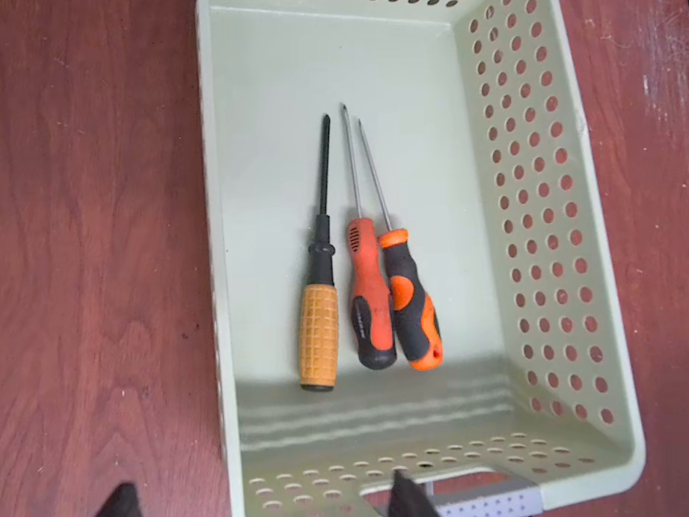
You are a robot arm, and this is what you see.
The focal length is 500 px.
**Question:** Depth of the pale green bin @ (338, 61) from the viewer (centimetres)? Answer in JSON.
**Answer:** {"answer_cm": 33.3}

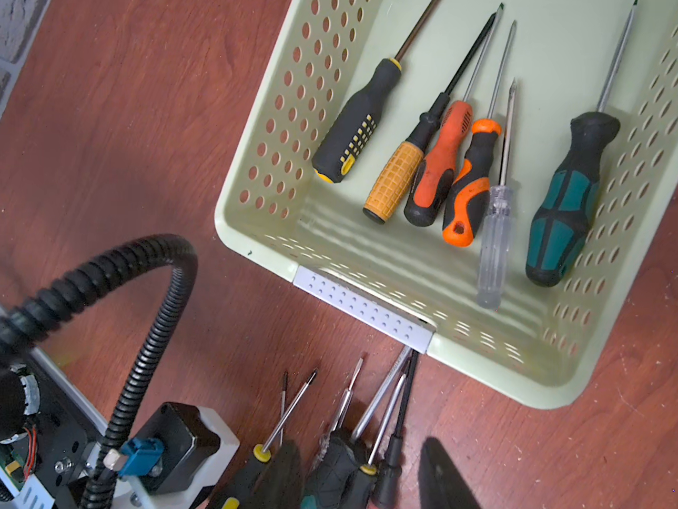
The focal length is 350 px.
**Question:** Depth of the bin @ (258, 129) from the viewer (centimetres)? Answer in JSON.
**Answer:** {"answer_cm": 22.3}

